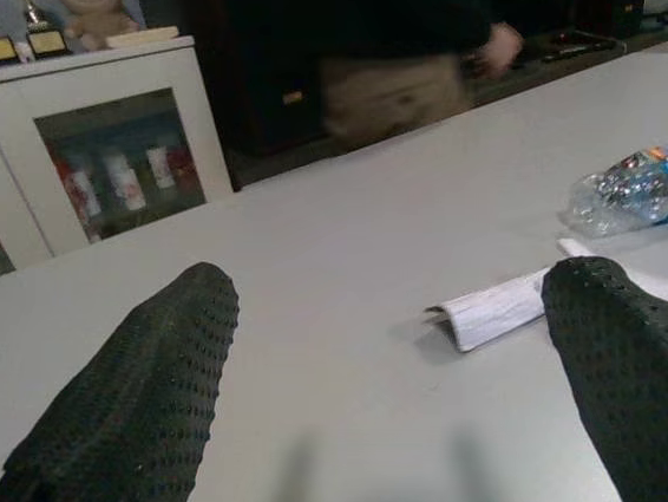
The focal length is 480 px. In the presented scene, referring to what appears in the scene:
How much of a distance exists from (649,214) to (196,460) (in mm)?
398

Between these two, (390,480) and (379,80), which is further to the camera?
(379,80)

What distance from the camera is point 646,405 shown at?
6.7 centimetres

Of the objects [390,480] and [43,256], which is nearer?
[390,480]

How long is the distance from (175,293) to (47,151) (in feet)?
2.906

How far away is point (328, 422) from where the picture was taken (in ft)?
0.835

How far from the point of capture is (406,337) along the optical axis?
0.303 meters

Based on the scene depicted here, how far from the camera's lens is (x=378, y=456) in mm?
231

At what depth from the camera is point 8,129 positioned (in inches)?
30.79

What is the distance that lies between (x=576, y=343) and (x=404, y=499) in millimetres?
153

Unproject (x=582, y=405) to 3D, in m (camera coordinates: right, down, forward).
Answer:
(0.046, 0.029, 0.087)

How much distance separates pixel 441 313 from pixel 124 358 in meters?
0.272

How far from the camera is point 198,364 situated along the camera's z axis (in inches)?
3.19

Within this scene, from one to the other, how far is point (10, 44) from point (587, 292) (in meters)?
1.156

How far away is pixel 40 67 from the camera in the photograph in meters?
0.784

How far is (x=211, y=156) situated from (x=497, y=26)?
586 millimetres

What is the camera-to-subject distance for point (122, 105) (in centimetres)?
87.5

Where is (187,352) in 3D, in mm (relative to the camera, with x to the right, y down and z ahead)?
(-23, 16, 77)

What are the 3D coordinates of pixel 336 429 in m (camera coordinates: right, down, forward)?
(0.002, 0.093, 0.250)

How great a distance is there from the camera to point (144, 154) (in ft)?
3.142
